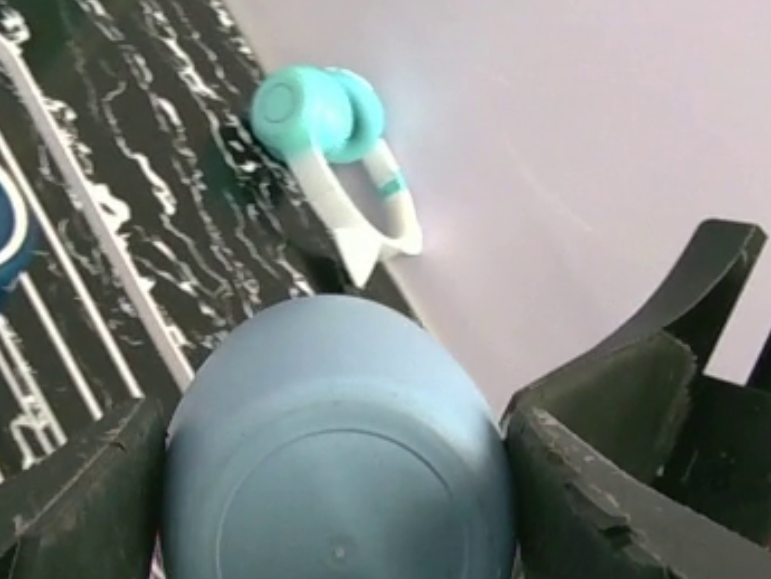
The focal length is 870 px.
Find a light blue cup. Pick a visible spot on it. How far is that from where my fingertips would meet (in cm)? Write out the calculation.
Where the fingertips would meet: at (342, 430), depth ~ 14.9 cm
Light blue cup: at (338, 510), depth ~ 12.5 cm
Ahead = object depth - fingertip depth = 12.5 - 14.9 = -2.4 cm
Right of the fingertips ~ 0.0 cm
Down from the fingertips ~ 0.9 cm
Distance = sqrt(ahead**2 + right**2 + down**2) = sqrt((-2.4)**2 + 0.0**2 + 0.9**2) = 2.6 cm
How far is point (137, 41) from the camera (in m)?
0.696
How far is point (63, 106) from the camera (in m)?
0.600
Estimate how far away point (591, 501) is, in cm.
10.5
